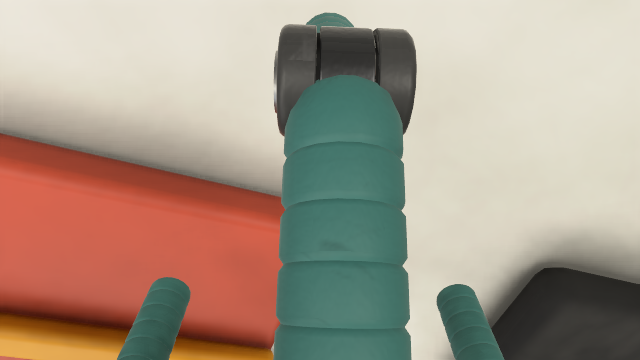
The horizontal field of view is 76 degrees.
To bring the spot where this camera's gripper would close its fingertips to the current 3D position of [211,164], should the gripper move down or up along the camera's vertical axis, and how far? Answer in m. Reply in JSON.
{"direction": "up", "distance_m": 0.022}

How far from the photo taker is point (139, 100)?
0.166m

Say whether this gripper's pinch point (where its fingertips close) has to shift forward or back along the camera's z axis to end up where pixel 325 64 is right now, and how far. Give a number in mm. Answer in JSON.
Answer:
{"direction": "back", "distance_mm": 85}

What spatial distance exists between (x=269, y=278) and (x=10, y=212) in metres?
0.108

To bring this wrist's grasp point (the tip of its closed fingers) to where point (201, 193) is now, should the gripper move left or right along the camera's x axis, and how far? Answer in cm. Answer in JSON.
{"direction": "left", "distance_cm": 5.0}

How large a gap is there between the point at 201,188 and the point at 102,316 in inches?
3.25

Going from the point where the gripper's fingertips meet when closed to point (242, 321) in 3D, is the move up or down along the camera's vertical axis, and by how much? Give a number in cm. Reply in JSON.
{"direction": "down", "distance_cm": 5.6}

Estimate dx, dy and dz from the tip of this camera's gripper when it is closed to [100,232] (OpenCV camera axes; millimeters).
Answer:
(-90, 7, 39)

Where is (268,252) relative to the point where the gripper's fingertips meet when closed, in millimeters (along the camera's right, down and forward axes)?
(-22, 17, 52)

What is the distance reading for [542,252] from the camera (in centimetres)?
23.1

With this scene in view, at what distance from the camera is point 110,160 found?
0.173 m

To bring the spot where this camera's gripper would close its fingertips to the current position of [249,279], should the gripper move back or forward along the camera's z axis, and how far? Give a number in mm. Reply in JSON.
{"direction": "forward", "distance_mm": 60}

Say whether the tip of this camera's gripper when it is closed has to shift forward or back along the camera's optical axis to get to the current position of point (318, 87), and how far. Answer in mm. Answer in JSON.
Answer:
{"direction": "back", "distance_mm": 86}

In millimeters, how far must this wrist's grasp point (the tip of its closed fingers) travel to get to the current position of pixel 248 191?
66

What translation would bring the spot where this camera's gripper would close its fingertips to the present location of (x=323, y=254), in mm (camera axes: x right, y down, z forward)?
(1, -8, -92)

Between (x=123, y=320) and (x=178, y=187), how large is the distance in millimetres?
78

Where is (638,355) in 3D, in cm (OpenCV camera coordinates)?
(18.8, 10.4, 24.1)

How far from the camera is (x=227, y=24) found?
0.153 metres

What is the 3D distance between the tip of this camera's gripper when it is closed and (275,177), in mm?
66

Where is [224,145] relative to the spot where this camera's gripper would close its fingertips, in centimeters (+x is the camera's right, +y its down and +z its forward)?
(-4.2, -3.0, 5.0)
